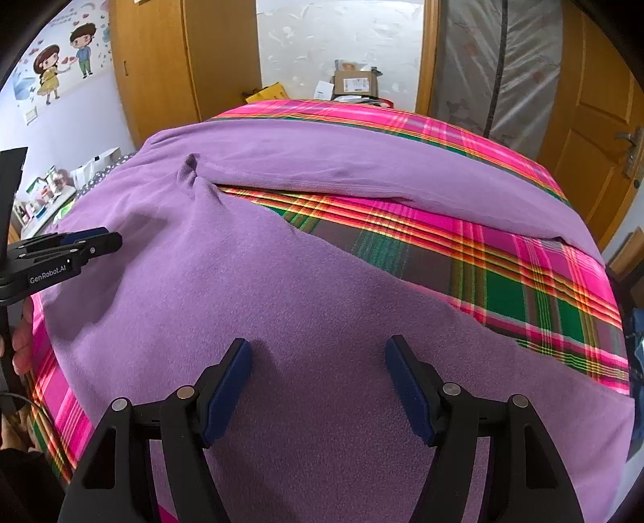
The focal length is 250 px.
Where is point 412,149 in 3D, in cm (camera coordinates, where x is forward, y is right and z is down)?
(27.3, 11.6, -16.1)

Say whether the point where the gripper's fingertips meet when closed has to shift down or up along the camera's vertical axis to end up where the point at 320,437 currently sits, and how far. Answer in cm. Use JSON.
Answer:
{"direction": "down", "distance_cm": 3.5}

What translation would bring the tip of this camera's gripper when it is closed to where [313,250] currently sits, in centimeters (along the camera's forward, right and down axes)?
(2.8, -0.6, -5.3)

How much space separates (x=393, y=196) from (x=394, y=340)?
136 millimetres

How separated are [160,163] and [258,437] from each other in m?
0.370

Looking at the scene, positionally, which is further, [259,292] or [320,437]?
[259,292]

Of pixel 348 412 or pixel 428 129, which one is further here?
pixel 428 129

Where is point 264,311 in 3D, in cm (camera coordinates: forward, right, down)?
(13.5, -3.2, 2.0)

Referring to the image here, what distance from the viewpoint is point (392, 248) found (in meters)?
0.172

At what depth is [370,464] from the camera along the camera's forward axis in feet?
0.276

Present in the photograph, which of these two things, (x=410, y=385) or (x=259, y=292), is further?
(x=259, y=292)

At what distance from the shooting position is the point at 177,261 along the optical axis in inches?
6.40

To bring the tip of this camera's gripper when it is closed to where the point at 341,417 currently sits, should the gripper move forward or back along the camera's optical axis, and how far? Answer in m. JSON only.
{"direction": "back", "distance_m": 0.030}

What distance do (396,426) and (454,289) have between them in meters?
0.097

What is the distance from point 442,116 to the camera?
3.842 feet

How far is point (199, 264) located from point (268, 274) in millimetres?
54

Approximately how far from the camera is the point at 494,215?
19.4cm

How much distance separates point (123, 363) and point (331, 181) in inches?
8.37

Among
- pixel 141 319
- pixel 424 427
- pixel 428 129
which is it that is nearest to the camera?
pixel 424 427

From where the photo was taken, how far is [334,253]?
6.06 inches

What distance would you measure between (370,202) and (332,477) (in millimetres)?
200

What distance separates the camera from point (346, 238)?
7.07 inches

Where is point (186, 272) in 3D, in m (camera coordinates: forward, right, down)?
(0.155, -0.094, -0.002)

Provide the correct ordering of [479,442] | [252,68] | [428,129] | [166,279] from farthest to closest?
[252,68]
[428,129]
[166,279]
[479,442]

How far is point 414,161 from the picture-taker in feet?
0.819

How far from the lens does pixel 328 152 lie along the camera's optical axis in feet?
0.851

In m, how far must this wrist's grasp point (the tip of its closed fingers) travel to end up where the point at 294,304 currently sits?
0.027
